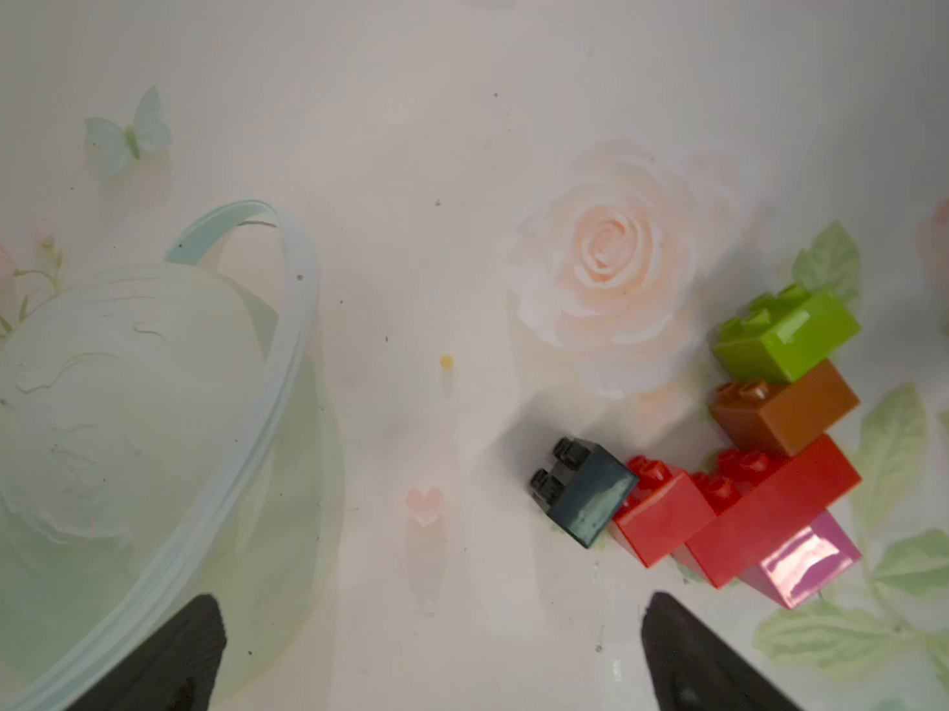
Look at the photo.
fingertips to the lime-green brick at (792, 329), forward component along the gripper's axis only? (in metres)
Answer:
0.089 metres
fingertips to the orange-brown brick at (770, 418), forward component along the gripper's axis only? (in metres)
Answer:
0.075 metres
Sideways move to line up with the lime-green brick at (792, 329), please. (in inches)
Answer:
5.2 inches right
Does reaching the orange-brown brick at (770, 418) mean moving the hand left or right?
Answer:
right
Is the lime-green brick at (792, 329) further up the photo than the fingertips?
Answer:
yes
